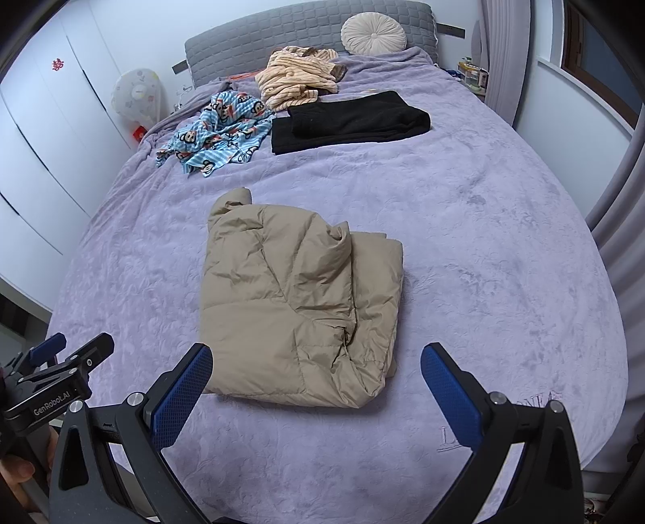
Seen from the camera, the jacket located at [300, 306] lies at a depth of 30.6 centimeters.
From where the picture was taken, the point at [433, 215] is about 44.8 centimeters away.
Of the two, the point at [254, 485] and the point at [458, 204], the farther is the point at [458, 204].
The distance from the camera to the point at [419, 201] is 47.3 centimeters.
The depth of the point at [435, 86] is 73.9 centimeters.
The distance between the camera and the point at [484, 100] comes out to 100.3 centimeters.
